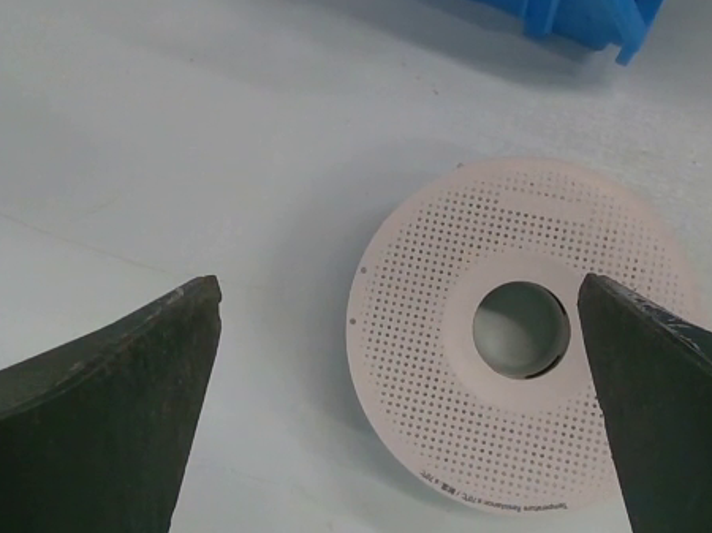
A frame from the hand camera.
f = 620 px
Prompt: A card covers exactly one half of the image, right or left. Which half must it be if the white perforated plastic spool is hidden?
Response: Right

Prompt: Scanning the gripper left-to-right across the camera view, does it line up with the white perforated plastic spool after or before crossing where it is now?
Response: After

